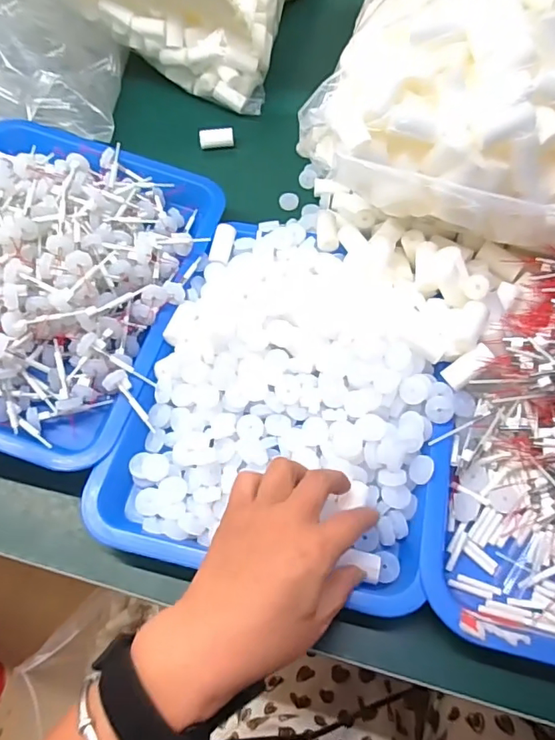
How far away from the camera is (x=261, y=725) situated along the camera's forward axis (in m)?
0.480

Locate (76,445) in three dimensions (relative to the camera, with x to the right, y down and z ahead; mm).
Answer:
(-163, 61, 421)

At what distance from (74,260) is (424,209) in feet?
0.942

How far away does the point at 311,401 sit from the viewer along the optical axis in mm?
421

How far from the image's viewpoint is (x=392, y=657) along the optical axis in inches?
14.21

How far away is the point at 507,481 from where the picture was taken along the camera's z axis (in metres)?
0.399

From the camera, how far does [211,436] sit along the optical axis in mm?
420

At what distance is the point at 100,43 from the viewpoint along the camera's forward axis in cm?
67.9

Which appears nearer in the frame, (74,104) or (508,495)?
(508,495)

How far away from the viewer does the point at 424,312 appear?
1.421 feet

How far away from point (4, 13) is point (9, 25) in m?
0.014

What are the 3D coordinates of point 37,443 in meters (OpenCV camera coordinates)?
(-0.185, 0.057, 0.399)

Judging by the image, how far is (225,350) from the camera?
1.433 ft

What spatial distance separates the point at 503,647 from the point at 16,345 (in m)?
0.408

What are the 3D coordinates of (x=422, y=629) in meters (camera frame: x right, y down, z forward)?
(0.102, 0.183, 0.366)

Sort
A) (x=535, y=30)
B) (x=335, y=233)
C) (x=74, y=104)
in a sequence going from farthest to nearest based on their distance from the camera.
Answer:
(x=74, y=104)
(x=335, y=233)
(x=535, y=30)

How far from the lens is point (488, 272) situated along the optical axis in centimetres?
45.8

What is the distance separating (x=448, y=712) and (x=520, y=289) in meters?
0.429

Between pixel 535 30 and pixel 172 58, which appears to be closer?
pixel 535 30

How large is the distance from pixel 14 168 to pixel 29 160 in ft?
0.050

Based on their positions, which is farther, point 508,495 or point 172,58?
point 172,58

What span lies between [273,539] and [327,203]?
387mm

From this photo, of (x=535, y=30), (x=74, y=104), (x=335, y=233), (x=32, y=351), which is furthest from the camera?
(x=74, y=104)
